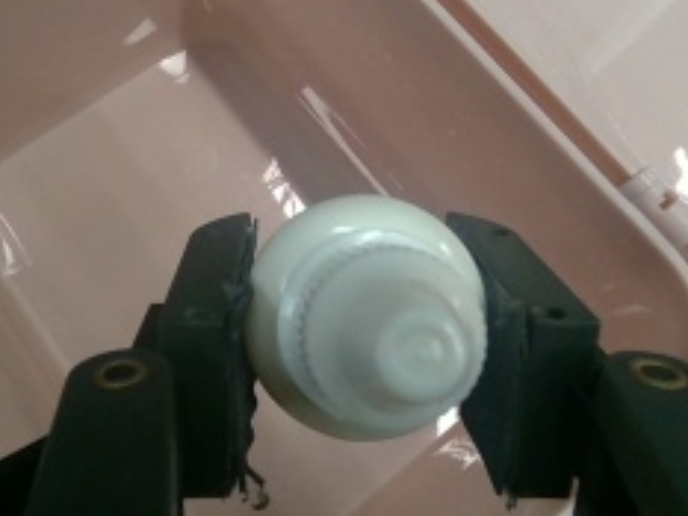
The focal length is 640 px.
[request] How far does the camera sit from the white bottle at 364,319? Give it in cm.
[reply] about 7.5 cm
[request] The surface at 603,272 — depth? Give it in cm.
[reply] about 17.9 cm
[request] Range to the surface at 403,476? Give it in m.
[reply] about 0.258 m
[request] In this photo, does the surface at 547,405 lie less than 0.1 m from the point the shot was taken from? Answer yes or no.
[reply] yes
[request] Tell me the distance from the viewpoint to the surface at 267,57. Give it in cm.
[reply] about 28.2 cm
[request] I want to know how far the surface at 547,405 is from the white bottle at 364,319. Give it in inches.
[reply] about 1.0 in
